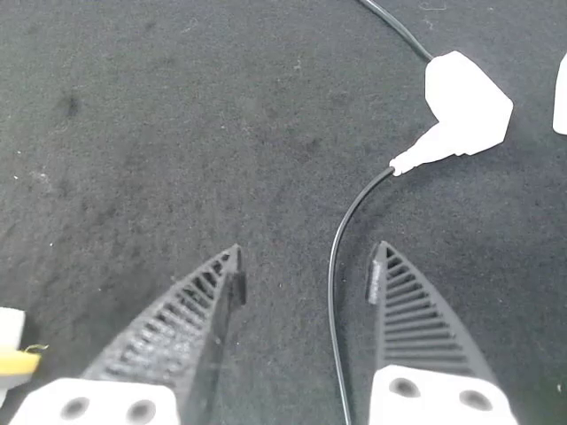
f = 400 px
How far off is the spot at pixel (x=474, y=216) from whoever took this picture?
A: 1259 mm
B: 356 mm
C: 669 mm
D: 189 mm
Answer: D
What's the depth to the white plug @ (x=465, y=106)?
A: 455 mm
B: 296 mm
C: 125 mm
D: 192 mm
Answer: D
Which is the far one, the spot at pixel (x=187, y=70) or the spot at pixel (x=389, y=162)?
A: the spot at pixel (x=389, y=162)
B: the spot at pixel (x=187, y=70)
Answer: B
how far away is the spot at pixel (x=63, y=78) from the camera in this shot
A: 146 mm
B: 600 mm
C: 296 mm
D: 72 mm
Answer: C
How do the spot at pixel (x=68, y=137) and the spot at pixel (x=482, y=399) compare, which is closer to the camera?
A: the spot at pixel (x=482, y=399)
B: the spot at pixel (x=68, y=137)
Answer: A
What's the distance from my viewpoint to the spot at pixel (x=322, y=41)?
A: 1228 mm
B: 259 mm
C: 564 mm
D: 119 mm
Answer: B
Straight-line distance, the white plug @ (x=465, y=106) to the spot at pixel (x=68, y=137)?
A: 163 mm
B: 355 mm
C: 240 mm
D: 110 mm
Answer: C
